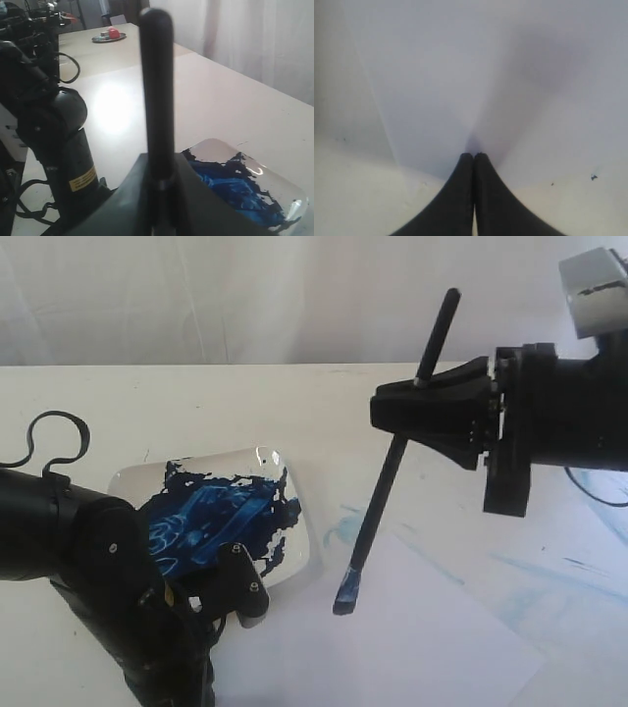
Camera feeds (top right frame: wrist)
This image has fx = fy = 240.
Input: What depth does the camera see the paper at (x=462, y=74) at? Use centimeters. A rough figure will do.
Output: 12 centimeters
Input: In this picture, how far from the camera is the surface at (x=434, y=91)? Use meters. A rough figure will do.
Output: 0.12 meters
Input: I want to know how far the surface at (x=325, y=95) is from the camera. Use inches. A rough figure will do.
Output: 4 inches
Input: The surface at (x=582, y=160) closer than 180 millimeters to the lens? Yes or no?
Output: yes
